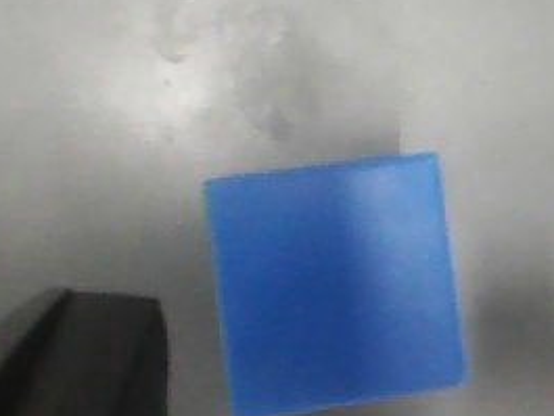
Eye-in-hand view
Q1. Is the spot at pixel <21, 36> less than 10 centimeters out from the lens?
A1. No

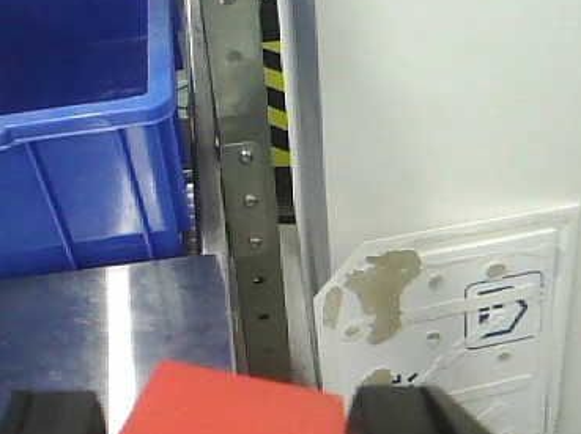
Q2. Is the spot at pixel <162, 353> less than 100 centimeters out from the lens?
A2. Yes

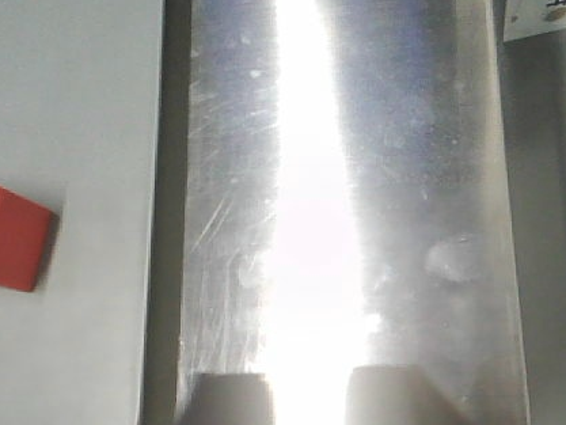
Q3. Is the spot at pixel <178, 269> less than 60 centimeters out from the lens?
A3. Yes

